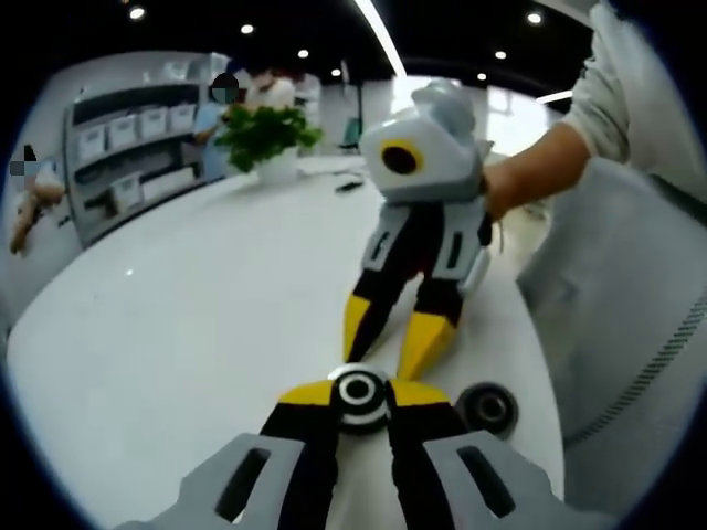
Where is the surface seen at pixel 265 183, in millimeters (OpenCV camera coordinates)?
(-313, -295, 713)

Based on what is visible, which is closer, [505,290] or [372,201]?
[505,290]

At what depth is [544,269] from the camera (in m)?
0.212

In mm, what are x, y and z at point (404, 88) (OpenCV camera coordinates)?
(983, -3866, 3821)

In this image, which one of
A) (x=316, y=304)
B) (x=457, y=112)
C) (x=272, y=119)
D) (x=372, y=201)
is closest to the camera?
(x=457, y=112)

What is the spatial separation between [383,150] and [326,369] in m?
0.148

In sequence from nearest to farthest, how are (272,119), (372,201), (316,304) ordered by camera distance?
(316,304) < (372,201) < (272,119)

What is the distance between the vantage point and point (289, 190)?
64.3 cm

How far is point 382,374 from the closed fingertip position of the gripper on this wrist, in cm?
1.6

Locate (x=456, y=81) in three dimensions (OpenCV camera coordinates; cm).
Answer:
(205.1, -396.9, 338.9)

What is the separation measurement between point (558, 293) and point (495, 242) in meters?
0.161

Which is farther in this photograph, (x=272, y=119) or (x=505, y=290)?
(x=272, y=119)

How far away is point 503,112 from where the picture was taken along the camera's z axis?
3.363 m

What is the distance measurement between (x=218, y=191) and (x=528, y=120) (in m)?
5.578

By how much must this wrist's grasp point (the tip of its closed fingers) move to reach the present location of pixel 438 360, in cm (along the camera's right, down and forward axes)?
(5.4, 0.6, 4.0)

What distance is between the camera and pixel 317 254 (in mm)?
293

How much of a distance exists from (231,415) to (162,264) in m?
0.309

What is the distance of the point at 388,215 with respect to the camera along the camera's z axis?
185 millimetres

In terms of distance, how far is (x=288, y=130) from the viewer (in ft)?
1.961

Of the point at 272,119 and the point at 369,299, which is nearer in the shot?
the point at 369,299

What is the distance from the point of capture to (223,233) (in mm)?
373

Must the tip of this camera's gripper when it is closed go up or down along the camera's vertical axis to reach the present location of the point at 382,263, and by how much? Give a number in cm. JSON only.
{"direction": "up", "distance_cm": 6.4}

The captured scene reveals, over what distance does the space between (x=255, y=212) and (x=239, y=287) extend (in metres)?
0.297

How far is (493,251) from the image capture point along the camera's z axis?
0.993ft

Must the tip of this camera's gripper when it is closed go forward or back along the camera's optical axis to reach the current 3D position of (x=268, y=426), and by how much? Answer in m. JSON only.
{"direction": "back", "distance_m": 0.052}

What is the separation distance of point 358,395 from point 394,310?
0.098 metres

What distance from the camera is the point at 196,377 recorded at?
13.4 cm
